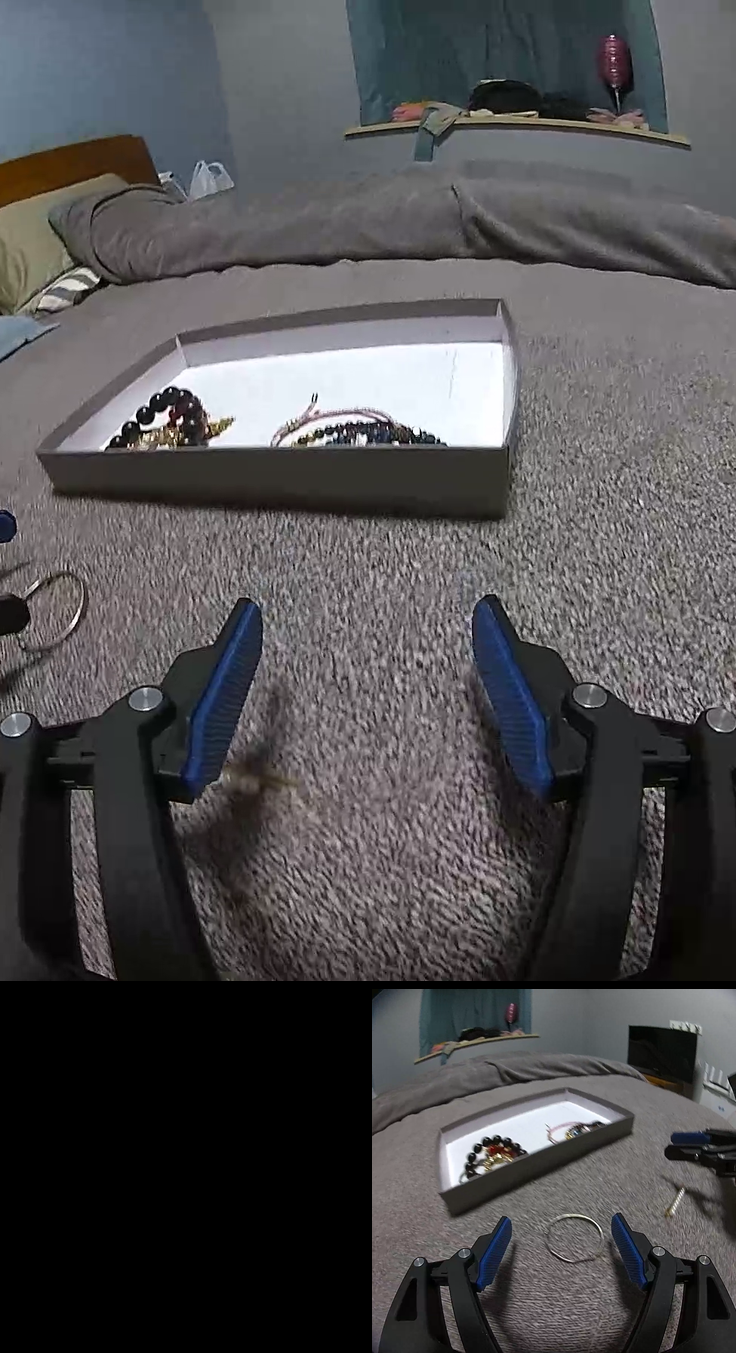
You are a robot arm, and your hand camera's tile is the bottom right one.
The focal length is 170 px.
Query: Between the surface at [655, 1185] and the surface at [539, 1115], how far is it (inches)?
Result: 9.8 inches.
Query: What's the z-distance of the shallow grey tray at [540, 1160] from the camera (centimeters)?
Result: 18.6 centimeters.
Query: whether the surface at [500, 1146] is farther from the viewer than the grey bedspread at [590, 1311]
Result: Yep.
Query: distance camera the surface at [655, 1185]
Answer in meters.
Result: 0.172 meters.
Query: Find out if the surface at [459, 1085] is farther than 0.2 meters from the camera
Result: Yep.
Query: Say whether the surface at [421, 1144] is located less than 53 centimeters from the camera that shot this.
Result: Yep.
